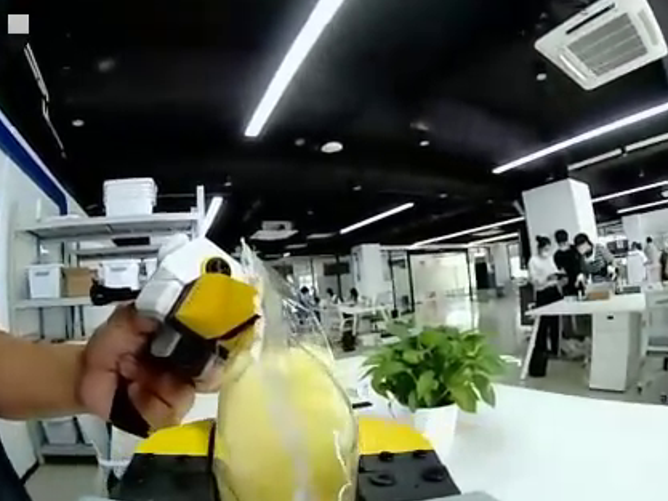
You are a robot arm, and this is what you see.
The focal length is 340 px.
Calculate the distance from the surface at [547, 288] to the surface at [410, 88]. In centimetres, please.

Approximately 262.0 cm.

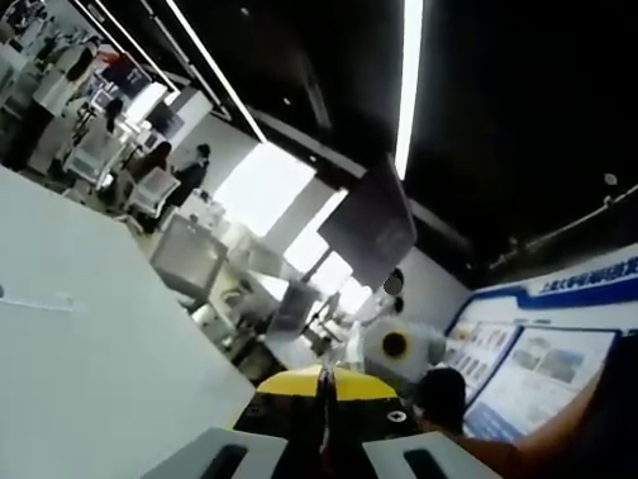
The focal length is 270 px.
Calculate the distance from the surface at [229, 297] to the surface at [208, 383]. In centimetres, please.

Approximately 184.2 cm.

